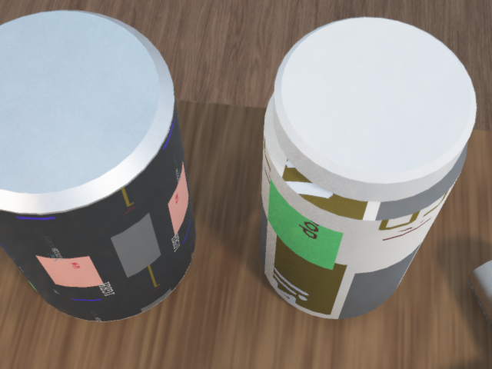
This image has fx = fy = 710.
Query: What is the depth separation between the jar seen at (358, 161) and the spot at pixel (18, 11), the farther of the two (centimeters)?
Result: 104.1 centimeters
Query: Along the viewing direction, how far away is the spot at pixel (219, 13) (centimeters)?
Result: 122.6 centimeters
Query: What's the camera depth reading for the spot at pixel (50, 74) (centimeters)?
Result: 21.5 centimeters
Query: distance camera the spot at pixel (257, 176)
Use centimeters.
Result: 32.3 centimeters
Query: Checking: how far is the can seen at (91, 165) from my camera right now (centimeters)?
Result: 20.0 centimeters
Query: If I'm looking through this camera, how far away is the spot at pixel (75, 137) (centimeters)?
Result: 20.4 centimeters
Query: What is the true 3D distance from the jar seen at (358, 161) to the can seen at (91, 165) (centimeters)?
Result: 7.4 centimeters
